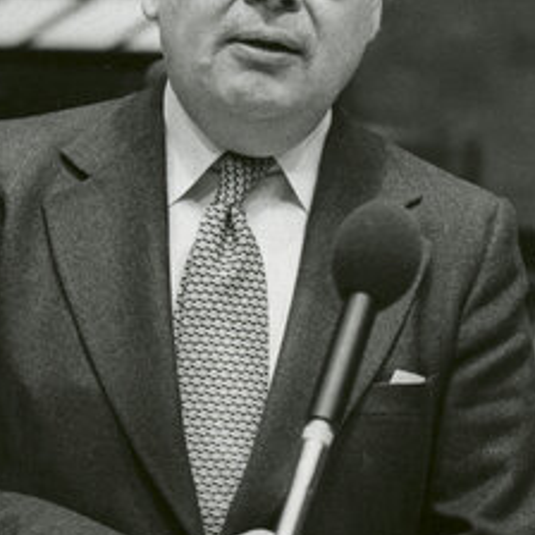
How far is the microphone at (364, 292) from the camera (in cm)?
233.7
